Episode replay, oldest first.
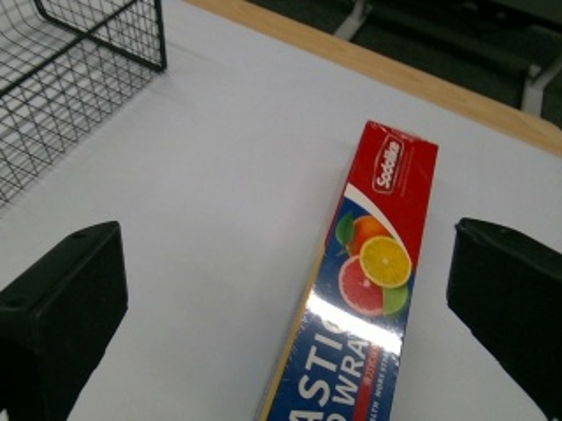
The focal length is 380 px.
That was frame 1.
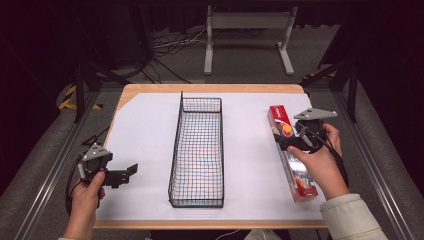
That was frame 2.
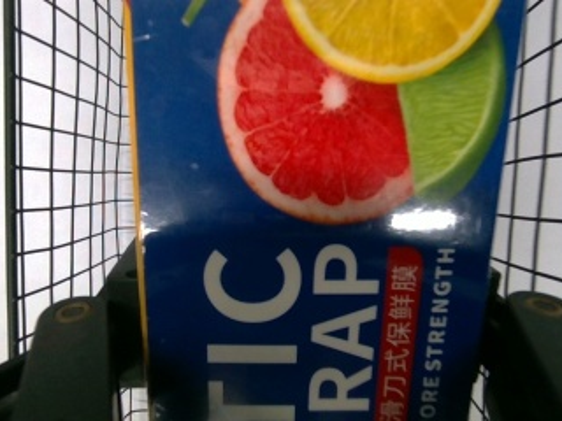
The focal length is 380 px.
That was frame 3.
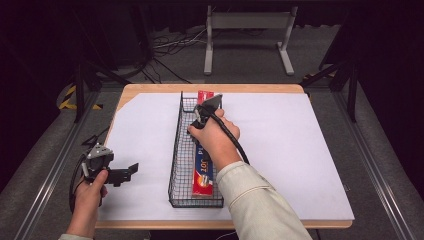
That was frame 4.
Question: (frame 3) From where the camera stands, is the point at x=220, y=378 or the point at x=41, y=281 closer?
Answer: the point at x=220, y=378

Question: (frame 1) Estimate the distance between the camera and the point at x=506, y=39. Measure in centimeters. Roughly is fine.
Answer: 156 centimetres

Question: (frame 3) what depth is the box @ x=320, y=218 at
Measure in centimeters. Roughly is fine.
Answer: 6 centimetres

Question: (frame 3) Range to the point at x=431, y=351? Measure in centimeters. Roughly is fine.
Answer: 7 centimetres

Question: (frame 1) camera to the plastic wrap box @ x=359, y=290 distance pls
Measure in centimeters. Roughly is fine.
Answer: 20 centimetres

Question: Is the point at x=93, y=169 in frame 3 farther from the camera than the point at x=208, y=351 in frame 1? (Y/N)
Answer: N

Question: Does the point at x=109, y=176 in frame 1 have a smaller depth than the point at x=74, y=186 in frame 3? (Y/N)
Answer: N

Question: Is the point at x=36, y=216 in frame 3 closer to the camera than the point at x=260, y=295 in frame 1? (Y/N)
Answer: Y

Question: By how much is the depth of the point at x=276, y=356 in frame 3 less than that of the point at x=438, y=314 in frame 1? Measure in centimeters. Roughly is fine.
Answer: 20 centimetres

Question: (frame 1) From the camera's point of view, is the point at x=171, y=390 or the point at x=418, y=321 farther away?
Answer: the point at x=418, y=321

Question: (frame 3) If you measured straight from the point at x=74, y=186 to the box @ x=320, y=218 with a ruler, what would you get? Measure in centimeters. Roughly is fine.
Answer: 15 centimetres

